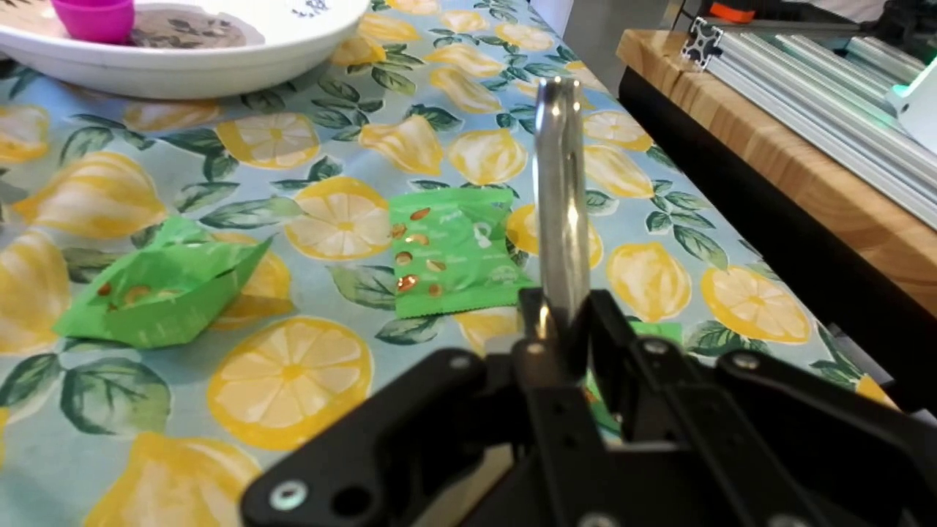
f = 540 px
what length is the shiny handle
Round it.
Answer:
~0.08 metres
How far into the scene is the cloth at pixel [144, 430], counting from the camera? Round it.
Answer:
~0.24 metres
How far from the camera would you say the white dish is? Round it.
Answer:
~0.50 metres
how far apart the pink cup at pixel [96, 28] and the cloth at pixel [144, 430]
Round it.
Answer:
~0.36 metres
